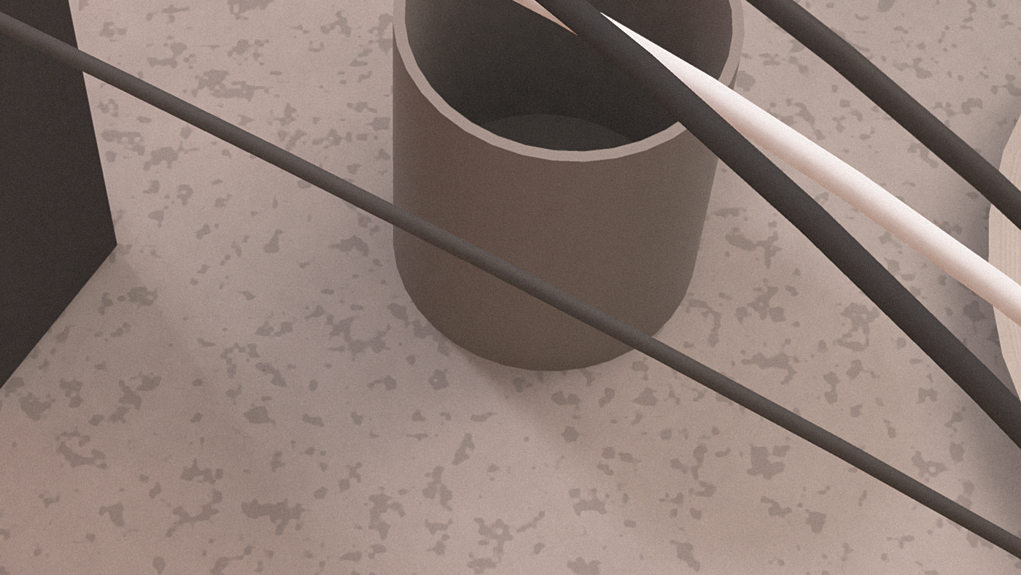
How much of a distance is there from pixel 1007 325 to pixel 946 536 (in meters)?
0.06

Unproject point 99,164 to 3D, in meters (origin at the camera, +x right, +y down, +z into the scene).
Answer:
(-0.112, -0.034, 0.614)

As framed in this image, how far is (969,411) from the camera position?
0.64 m

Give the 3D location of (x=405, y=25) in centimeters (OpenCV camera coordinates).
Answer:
(-2.7, -6.8, 58.0)

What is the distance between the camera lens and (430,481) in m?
0.62

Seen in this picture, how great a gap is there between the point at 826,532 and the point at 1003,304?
0.833 ft

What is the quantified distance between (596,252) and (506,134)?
0.10m

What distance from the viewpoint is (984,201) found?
0.67 metres

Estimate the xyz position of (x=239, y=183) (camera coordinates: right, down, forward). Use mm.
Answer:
(-80, -31, 666)

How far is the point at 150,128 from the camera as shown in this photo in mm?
674

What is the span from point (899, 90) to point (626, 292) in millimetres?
221

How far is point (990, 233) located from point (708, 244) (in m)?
0.08

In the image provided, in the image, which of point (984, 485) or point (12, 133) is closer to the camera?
point (12, 133)

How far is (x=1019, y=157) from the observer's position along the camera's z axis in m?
0.66

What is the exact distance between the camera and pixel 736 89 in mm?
691

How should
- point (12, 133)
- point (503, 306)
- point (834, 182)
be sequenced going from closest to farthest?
point (834, 182) < point (12, 133) < point (503, 306)

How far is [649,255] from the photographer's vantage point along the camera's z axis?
59.8 cm

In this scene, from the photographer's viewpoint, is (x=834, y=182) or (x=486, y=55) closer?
(x=834, y=182)

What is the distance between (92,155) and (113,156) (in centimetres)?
6.2

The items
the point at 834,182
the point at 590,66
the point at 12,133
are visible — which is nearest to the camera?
the point at 834,182

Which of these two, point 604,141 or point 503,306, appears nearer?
point 503,306

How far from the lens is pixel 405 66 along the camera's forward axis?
0.56 meters

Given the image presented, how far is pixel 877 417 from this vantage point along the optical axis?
635 mm
